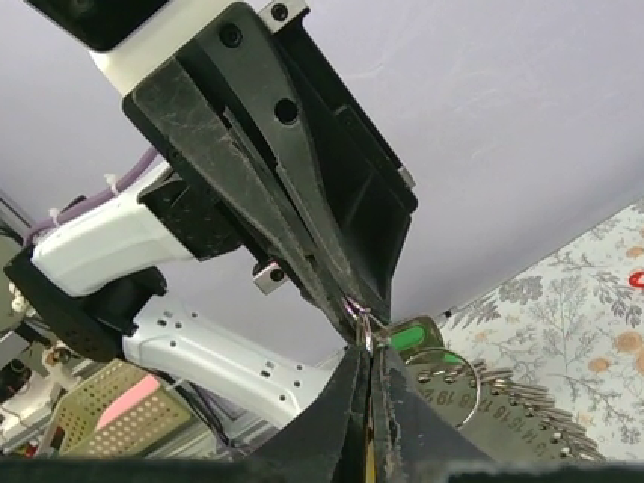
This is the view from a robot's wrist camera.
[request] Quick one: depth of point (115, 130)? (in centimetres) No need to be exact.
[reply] It's about 72cm away.
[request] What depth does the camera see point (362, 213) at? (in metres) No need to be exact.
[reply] Point (362, 213) sits about 0.22m away.
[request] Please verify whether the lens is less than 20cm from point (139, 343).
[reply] No
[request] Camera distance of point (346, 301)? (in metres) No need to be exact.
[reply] Point (346, 301) sits about 0.17m away.
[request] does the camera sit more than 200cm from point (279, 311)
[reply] No
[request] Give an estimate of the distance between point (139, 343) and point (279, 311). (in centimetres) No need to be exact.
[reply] Roughly 33cm in a straight line.
